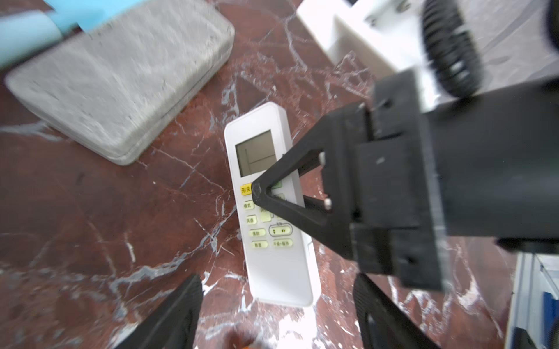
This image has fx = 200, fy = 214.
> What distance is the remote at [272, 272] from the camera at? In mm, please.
142
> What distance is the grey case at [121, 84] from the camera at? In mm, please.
136
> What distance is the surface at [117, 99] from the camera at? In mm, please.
132
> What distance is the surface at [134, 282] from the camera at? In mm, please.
134
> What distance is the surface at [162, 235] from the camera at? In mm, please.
149
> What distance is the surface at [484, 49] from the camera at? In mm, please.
366
